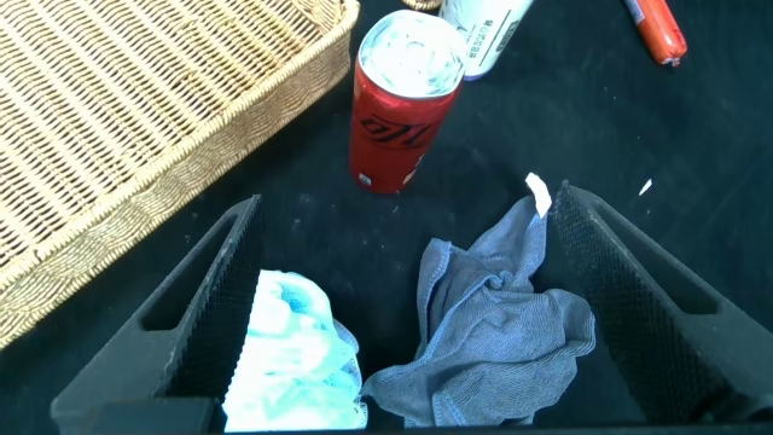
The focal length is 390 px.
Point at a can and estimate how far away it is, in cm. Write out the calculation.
Position in the image: (400, 103)
Edge pixels: (354, 90), (445, 115)
Span in the image = √((445 − 354)² + (115 − 90)²) = 94 px
True span ≈ 5.0 cm
Distance from the camera = focal length × true span / span in the image = 390 × 5.0 / 94 = 20.7 cm
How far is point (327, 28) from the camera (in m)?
0.34
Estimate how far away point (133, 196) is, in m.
0.24
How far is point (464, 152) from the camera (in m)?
0.34
